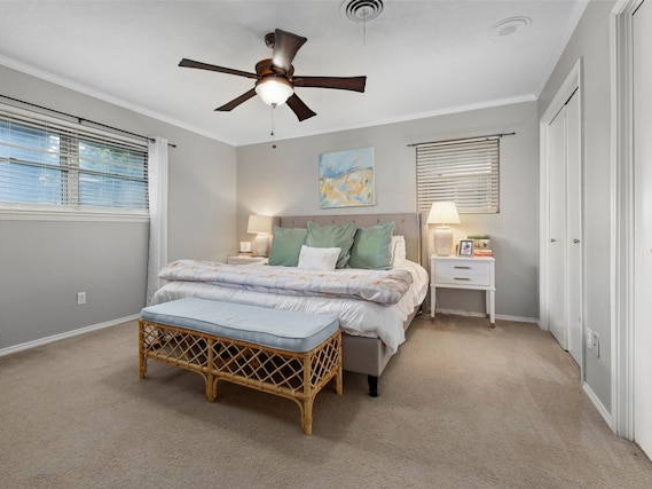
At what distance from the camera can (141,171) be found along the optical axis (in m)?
3.64

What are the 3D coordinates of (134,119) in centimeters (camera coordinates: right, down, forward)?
(-216, -140, 352)

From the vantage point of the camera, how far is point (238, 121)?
161 inches

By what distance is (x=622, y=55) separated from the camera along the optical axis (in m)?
1.62

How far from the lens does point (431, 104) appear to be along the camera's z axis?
364 cm

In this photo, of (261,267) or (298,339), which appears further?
(261,267)

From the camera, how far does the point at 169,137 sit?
3.92 metres

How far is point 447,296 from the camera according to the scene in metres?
3.87

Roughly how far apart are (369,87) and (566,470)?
3.12m

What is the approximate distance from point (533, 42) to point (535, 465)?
2792 mm

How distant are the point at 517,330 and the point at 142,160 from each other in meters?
4.45

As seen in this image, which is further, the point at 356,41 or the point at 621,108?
the point at 356,41

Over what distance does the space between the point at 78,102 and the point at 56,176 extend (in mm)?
760

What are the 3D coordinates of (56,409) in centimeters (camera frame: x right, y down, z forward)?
(-154, 94, 176)

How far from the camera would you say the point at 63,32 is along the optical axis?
2.21 metres

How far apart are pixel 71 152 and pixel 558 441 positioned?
4.23 m

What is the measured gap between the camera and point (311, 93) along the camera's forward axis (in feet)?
10.8

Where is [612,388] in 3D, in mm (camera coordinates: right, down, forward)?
(1431, 725, 1671)

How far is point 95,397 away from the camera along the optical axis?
1.89 meters

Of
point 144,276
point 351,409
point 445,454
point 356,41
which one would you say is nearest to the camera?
point 445,454

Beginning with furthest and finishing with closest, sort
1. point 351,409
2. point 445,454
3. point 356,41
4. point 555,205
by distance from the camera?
point 555,205 → point 356,41 → point 351,409 → point 445,454

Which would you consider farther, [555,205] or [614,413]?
[555,205]

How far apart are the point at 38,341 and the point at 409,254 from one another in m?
3.82
